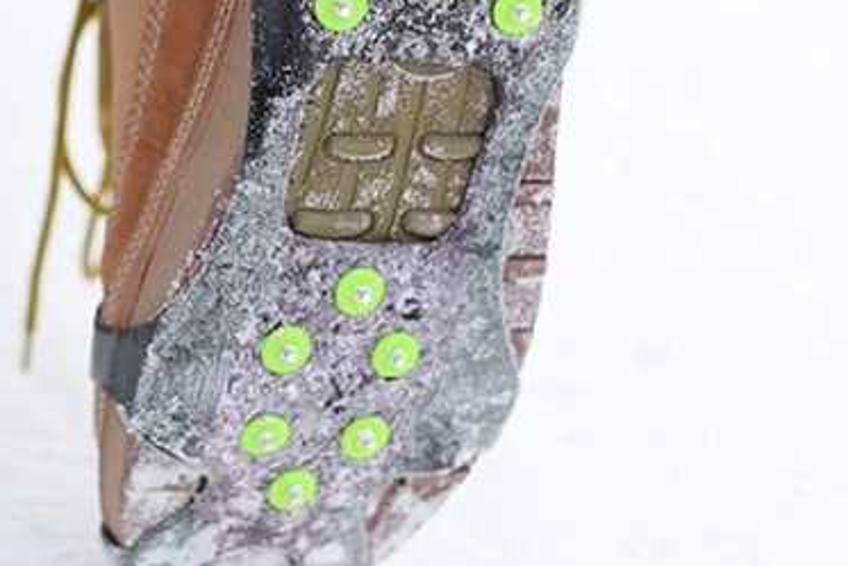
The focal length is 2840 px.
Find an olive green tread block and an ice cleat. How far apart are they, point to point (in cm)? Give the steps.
Olive green tread block: at (387, 151), depth ≈ 69.6 cm
Ice cleat: at (328, 35), depth ≈ 68.3 cm
Difference in the image plane ≈ 3.2 cm
Depth difference = 69.6 - 68.3 = 1.3 cm
Straight-line distance = sqrt(difference in the image plane^2 + depth difference^2) = sqrt(3.2^2 + 1.3^2) = 3.5 cm
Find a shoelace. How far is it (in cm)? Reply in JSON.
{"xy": [60, 139], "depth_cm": 83.8}
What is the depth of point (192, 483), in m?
0.73
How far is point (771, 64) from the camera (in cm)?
110.7
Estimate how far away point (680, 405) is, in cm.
88.2
